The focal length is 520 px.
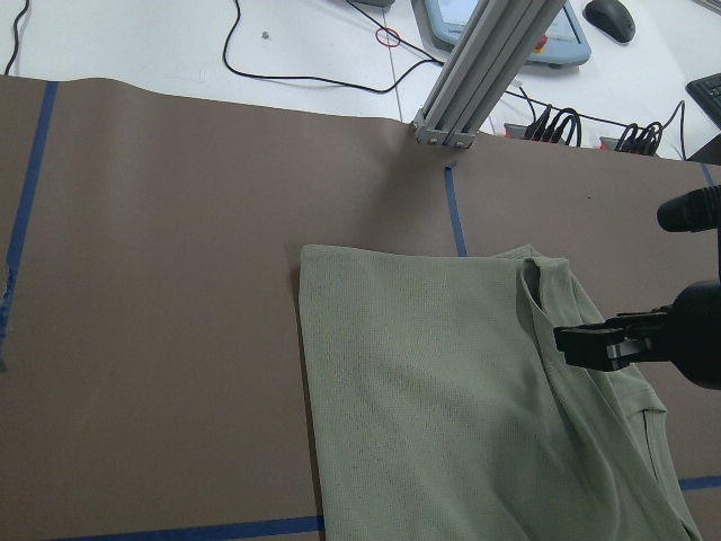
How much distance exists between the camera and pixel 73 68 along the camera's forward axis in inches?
25.23

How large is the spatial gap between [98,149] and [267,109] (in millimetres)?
170

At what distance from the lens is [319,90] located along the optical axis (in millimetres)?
736

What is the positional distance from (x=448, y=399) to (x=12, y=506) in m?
0.33

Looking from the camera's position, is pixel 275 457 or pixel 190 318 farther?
pixel 190 318

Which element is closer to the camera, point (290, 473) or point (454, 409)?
point (290, 473)

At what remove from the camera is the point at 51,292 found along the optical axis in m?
0.41

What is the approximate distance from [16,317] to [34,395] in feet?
0.21

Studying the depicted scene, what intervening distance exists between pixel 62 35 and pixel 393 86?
0.44 metres

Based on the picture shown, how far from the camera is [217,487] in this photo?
378mm

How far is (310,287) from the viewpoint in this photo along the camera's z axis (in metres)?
0.47

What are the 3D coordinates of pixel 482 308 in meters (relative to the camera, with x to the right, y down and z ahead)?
(0.119, 0.034, 0.512)

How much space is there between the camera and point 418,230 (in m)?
0.54

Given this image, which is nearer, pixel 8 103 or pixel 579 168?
pixel 8 103

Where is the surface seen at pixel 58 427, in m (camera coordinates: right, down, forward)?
(-0.213, 0.108, 0.367)

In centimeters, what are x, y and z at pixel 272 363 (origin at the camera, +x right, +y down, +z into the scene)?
(-7.3, 7.4, 43.1)

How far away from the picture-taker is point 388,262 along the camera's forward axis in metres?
0.50

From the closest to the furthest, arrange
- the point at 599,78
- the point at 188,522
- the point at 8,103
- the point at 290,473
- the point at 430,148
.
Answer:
the point at 188,522 < the point at 290,473 < the point at 8,103 < the point at 430,148 < the point at 599,78

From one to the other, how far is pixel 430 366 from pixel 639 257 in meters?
0.31

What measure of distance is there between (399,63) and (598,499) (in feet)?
2.12

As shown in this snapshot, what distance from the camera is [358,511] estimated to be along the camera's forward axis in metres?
0.40

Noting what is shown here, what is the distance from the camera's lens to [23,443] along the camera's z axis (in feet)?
1.17

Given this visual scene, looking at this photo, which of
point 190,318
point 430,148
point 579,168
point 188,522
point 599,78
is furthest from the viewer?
point 599,78
